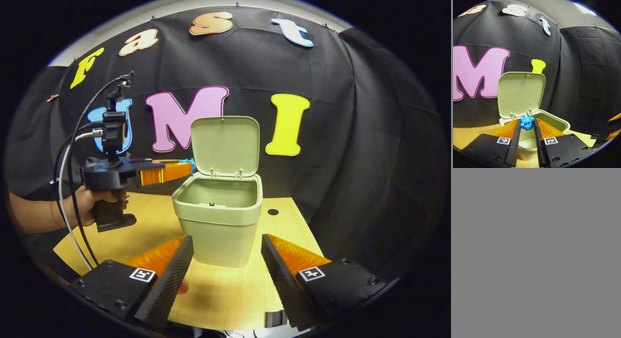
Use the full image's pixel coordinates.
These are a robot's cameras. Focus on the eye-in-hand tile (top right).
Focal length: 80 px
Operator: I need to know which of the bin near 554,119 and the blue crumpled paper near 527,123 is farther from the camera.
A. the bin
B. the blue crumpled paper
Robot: A
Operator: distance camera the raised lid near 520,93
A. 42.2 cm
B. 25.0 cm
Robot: B
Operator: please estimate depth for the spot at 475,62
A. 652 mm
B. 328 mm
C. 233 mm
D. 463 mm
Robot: C
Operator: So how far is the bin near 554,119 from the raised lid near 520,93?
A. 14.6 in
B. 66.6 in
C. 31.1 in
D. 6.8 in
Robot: D
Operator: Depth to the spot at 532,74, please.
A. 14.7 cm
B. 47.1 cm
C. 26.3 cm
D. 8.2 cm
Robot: C
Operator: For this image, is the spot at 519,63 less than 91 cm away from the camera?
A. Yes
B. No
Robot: A
